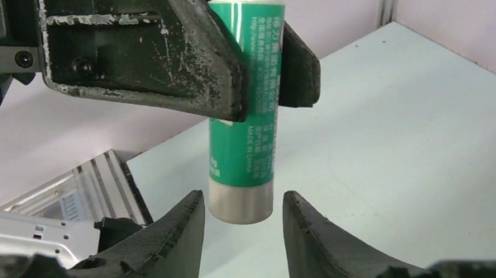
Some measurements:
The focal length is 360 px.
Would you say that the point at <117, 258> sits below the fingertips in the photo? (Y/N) Y.
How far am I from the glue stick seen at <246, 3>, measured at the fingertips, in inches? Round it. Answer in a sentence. Distance from the claw tips to the glue stick seen at <246, 3> is estimated at 3 in.
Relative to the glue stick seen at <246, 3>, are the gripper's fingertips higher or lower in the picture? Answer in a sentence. The gripper's fingertips are lower in the picture.
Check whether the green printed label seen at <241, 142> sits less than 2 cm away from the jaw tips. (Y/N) N
